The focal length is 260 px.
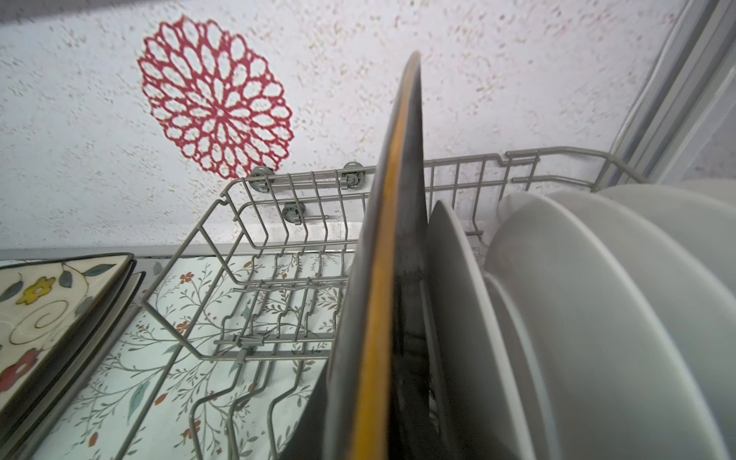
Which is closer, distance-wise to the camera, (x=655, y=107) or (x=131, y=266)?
(x=655, y=107)

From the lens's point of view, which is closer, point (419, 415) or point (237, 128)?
point (419, 415)

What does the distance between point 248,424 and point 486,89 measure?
36.4 centimetres

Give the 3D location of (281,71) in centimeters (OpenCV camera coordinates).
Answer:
(-8.8, -15.0, 27.1)

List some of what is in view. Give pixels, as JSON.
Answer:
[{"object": "black plate", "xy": [398, 199]}]

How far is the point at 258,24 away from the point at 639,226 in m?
0.309

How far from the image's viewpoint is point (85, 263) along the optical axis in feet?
1.037

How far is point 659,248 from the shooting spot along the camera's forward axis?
0.254 ft

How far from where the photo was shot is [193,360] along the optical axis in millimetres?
256

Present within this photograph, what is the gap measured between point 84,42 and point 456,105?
394 mm

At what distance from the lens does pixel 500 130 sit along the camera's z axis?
0.290 metres

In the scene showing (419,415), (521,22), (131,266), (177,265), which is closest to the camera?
(419,415)

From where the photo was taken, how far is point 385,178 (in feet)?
0.269

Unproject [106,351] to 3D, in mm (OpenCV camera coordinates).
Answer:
(-273, 127, 272)

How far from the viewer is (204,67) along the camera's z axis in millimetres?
273

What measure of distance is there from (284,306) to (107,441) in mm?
167

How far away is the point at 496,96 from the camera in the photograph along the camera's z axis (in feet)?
0.884

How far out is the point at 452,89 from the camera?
269 mm
